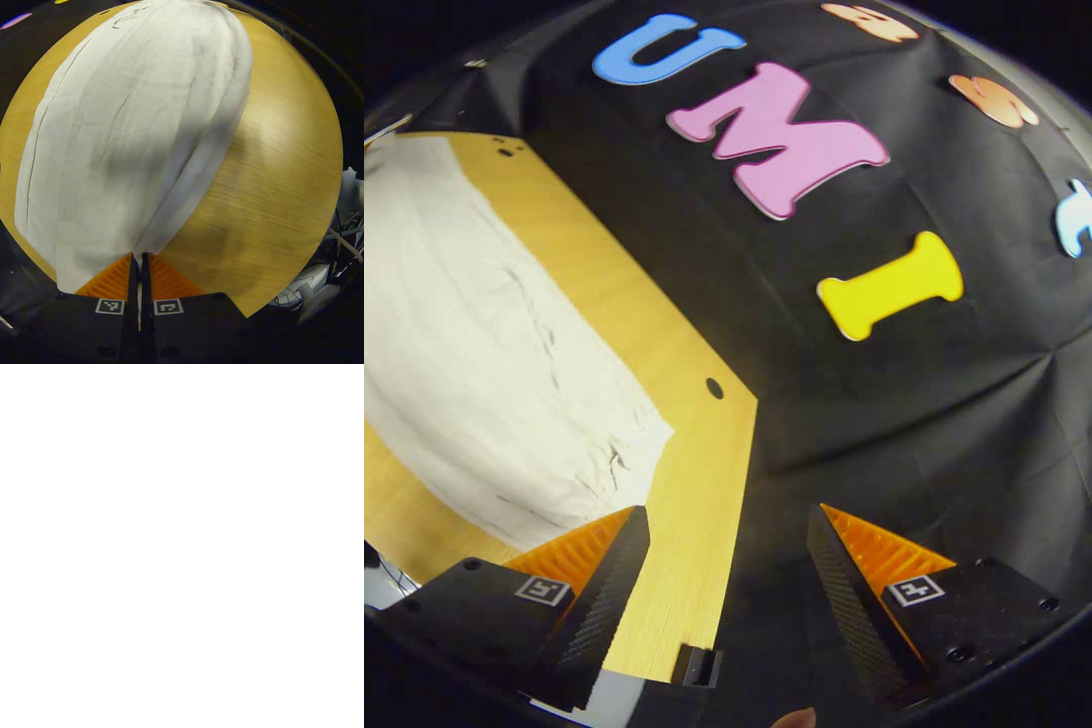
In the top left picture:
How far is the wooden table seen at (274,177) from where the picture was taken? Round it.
13 cm
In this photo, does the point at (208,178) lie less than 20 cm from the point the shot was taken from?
yes
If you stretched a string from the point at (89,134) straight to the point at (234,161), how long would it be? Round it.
14 cm
